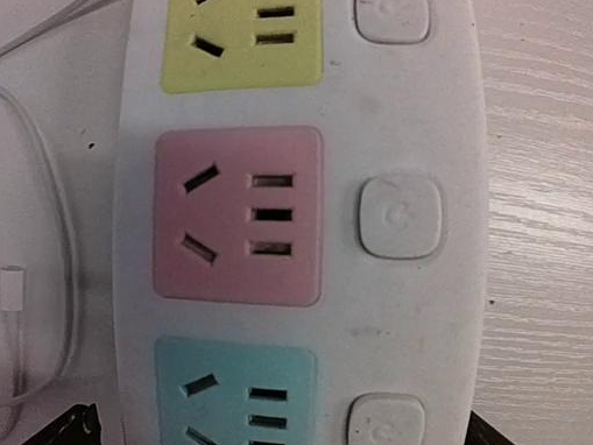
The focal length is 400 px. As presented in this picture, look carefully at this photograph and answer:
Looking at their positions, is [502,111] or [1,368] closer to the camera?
[502,111]

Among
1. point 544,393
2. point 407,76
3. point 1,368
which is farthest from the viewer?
point 1,368

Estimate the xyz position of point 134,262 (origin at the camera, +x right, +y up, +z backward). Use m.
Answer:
(-0.030, -0.007, -0.069)

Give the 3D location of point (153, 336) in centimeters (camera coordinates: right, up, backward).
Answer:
(-2.7, -2.1, -6.9)

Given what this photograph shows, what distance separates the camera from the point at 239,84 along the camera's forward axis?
6.6cm

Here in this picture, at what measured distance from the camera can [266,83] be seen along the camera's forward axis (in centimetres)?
6.5

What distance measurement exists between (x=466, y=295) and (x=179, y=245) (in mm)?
50

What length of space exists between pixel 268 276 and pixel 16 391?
12.6cm

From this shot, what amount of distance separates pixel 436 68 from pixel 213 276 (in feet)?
0.17

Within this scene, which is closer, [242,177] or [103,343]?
[242,177]

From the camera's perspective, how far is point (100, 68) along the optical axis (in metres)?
0.11

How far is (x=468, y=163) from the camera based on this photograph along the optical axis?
0.06 m

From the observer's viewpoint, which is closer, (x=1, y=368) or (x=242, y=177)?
(x=242, y=177)

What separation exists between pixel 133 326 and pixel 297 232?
0.04m

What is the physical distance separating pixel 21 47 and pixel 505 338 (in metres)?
0.19

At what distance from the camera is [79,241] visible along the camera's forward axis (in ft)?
0.36

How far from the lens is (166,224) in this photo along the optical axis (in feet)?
0.22

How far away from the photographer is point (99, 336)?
110mm

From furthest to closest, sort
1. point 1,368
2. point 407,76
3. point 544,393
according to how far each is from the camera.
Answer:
point 1,368, point 544,393, point 407,76

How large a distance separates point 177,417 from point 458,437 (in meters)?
0.06

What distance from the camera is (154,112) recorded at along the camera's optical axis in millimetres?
68

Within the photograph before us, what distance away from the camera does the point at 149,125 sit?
0.07 m

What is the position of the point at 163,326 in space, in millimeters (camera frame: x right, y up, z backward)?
(-24, -19, -69)
